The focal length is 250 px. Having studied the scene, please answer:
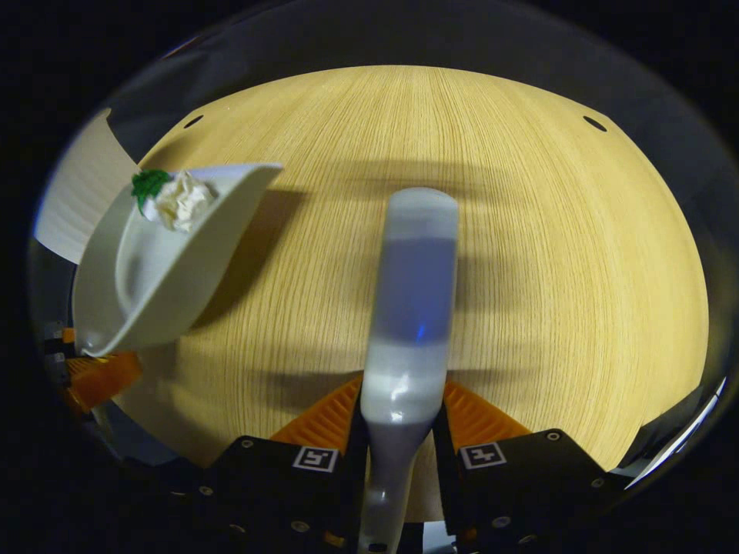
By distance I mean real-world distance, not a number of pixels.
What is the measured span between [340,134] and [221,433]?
1.020 ft

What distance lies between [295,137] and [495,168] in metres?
0.186

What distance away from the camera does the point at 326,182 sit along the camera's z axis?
0.177 meters

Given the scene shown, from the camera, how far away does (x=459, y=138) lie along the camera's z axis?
177 millimetres

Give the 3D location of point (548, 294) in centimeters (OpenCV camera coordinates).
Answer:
(12.2, 1.3, 13.6)

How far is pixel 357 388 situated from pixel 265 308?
0.282ft

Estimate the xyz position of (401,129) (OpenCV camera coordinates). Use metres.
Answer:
(0.025, -0.151, 0.184)

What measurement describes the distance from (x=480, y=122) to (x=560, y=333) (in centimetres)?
23.0

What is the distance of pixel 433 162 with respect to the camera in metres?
0.172

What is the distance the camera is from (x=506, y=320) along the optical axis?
0.447 feet

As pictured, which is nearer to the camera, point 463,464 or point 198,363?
point 463,464

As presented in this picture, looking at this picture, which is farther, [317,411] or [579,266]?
[579,266]

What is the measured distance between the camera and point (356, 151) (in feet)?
0.597

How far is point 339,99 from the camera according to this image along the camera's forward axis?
0.212 meters

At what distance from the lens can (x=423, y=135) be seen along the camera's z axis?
7.11 inches

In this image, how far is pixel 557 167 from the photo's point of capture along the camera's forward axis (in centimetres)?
16.3

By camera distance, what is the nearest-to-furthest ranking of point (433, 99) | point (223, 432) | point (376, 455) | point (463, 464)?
point (463, 464) < point (376, 455) < point (223, 432) < point (433, 99)
